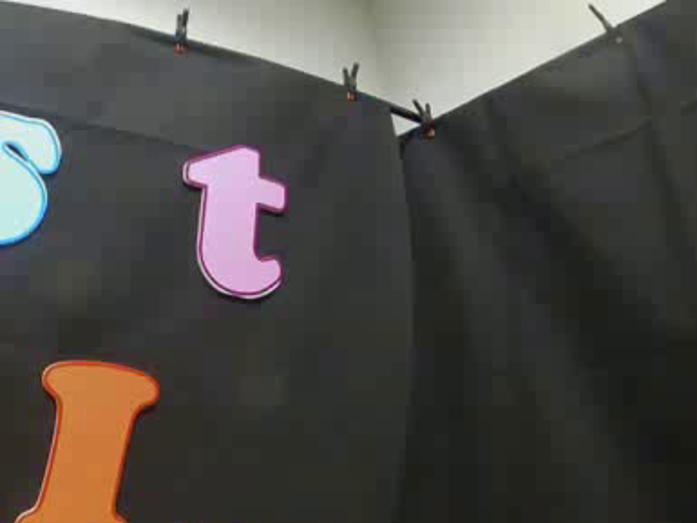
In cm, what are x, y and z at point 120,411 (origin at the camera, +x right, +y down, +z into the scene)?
(-30.2, 23.8, 73.2)

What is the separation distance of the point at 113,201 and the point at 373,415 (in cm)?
60.1

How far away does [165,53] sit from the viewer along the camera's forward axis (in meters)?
1.060

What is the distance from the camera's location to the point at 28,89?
814 mm

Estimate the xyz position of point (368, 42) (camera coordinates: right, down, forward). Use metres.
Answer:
(0.163, -0.940, 2.189)

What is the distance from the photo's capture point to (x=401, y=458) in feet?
3.321

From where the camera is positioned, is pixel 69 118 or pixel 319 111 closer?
pixel 69 118

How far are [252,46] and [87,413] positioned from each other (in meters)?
1.449

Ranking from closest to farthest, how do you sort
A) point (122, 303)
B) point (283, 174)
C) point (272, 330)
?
point (122, 303) → point (272, 330) → point (283, 174)

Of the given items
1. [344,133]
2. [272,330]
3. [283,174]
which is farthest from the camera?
[344,133]

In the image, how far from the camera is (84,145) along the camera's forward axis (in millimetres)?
844

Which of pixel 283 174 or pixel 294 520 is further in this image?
pixel 283 174

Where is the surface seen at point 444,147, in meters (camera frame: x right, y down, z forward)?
(0.239, -0.279, 1.310)

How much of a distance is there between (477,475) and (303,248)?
0.538 metres

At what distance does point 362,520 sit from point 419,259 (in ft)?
1.891

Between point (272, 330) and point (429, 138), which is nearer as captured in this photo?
point (272, 330)

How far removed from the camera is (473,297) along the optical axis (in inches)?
43.42

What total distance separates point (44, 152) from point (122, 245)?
0.209 meters

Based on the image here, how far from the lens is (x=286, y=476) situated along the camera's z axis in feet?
2.821

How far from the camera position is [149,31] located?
1056 millimetres

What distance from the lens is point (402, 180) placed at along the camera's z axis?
130.1 cm

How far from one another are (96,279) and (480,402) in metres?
0.688

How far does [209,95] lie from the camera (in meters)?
1.073
